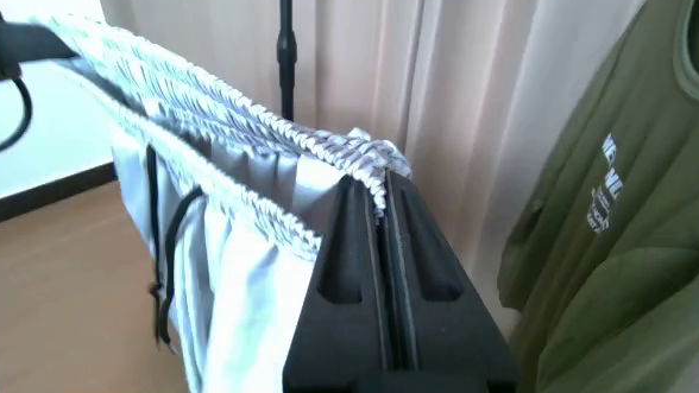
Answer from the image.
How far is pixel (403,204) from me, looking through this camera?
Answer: approx. 109 mm
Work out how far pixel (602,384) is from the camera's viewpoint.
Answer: approx. 277 mm
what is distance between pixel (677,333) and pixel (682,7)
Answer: approx. 208 mm
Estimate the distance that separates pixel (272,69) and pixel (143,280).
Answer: approx. 876 mm
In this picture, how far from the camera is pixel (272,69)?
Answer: approx. 876 mm
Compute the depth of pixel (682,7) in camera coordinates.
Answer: approx. 247 mm
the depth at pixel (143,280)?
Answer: approx. 1279 mm
